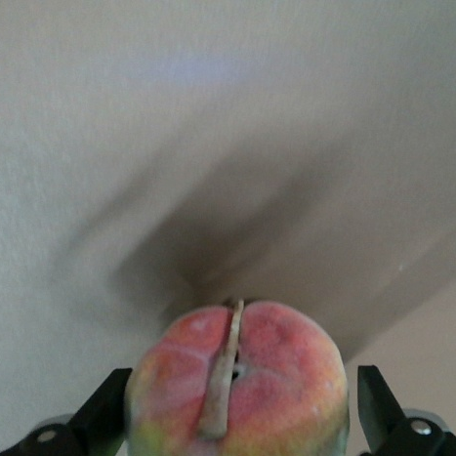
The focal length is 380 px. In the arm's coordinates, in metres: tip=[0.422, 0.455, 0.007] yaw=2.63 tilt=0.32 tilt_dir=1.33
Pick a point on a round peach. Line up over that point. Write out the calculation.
Round peach: pixel (237, 391)
Where the gripper would land: (245, 352)
Offset right in the picture ~ -0.004 m
Offset up in the picture ~ 0.029 m (measured parallel to the ground, though from here the point appears below the landing spot)
Picture right, in the arm's axes = (cos(yaw), sin(yaw)) = (cos(2.63), sin(2.63)) = (-0.872, 0.490)
Picture up, in the arm's axes = (-sin(yaw), cos(yaw)) = (-0.490, -0.872)
Move = offset right * picture right + offset up * picture up = -0.004 * (-0.872, 0.490) + 0.029 * (-0.490, -0.872) = (-0.011, -0.027) m
Target = tip + move = (0.422, 0.455) + (-0.011, -0.027) = (0.411, 0.428) m
Distance to move = sqrt((-0.011)**2 + (-0.027)**2) = 0.029 m
Already lined up (within 0.02 m)? 0.029 >= 0.02, so no
